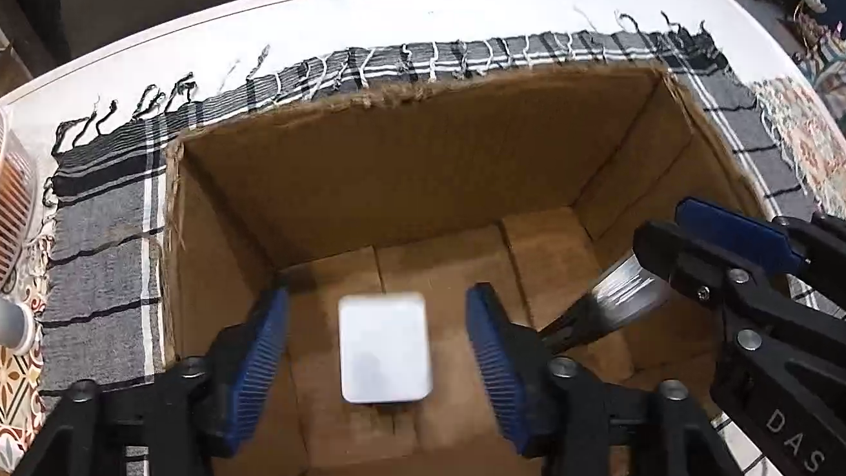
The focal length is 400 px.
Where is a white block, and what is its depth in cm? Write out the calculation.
Position in the image: (382, 331)
Edge pixels: (339, 350), (428, 346)
Span in the image = √((428 - 339)² + (350 - 346)²) = 89 px
Physical span ≈ 4.6 cm
Distance from the camera = focal length × physical span / span in the image = 400 × 4.6 / 89 = 20.7 cm
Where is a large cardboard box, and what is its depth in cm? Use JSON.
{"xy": [523, 181], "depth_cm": 22.2}
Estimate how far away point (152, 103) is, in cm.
35.7
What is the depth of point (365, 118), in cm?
15.3
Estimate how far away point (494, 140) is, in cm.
18.2
